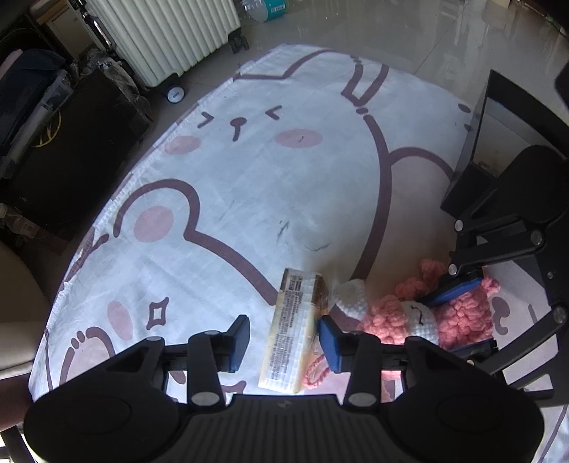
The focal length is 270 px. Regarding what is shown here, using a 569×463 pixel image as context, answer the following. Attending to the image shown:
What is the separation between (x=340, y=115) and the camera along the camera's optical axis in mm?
260

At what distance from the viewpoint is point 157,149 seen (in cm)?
28.0

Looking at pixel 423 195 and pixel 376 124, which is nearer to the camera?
pixel 423 195

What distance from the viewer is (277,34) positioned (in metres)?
0.637

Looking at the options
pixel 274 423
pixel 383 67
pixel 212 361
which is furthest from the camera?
pixel 383 67

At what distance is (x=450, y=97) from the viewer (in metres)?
0.251

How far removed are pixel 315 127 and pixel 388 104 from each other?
98mm

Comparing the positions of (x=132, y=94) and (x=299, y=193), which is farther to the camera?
(x=132, y=94)

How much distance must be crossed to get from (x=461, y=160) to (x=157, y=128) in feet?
2.138

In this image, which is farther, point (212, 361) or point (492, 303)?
point (492, 303)

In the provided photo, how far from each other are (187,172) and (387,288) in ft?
0.760

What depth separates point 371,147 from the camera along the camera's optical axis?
9.44 inches

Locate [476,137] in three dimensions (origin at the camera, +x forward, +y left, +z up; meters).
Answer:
(0.152, -0.152, 0.097)

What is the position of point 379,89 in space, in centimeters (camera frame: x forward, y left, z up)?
(26.5, -11.9, 21.3)

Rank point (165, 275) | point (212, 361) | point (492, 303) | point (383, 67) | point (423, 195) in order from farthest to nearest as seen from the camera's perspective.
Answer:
point (383, 67) → point (165, 275) → point (423, 195) → point (492, 303) → point (212, 361)

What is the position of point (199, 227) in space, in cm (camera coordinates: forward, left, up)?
(24.5, 8.0, 3.2)

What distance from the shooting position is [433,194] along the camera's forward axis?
21.4 cm

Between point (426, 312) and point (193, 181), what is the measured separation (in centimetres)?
24.7

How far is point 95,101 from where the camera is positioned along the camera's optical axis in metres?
0.376

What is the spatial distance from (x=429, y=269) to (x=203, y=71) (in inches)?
31.42

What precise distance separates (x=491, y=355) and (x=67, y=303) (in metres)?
0.407

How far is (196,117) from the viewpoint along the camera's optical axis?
28.7 cm

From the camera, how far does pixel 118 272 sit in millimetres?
246
